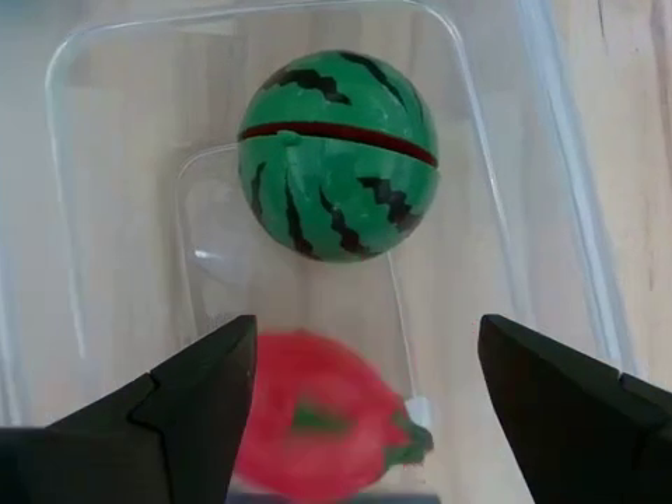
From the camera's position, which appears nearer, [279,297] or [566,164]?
[279,297]

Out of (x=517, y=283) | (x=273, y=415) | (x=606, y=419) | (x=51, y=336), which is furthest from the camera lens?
(x=517, y=283)

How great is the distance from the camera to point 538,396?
0.082 meters

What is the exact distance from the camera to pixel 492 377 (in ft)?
0.329

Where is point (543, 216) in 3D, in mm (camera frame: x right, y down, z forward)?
(86, -15, 189)

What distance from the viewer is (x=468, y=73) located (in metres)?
0.191

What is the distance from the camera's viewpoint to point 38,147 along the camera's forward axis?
0.542ft

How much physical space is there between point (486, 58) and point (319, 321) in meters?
0.130

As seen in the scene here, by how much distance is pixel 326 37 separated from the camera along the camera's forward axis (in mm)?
184

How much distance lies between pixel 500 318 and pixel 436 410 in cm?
8.3

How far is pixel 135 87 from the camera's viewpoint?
0.172 m

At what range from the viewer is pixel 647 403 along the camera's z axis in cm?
6.4

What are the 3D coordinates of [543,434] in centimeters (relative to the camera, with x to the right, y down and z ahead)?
(3.7, 3.3, 8.1)

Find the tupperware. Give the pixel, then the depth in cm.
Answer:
(2, 210), 16.1 cm

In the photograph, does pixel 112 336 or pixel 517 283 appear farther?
pixel 517 283

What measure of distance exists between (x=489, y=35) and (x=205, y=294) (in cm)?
15.9

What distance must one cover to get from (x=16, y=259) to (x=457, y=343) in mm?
166

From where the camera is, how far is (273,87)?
0.409 ft
